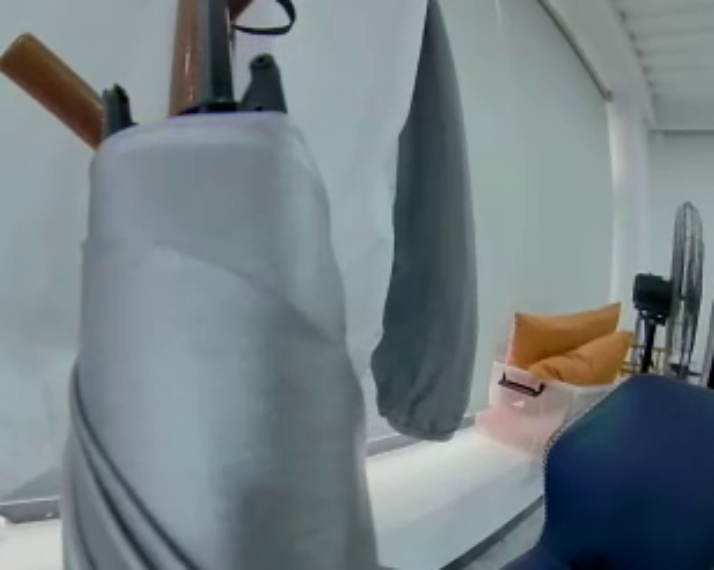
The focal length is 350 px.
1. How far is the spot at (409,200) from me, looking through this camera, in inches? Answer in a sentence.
The depth of the spot at (409,200) is 13.2 inches.
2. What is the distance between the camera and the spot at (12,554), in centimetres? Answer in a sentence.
The distance from the camera to the spot at (12,554) is 28.7 centimetres.
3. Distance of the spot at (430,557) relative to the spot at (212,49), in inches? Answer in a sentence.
The real-world distance between the spot at (212,49) and the spot at (430,557) is approximately 45.8 inches.
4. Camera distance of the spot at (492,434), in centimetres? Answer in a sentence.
The spot at (492,434) lies at roughly 134.8 centimetres from the camera.
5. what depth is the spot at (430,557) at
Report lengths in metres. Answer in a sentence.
The spot at (430,557) appears at a camera distance of 0.851 metres.
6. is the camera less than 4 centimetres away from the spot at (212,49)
No.
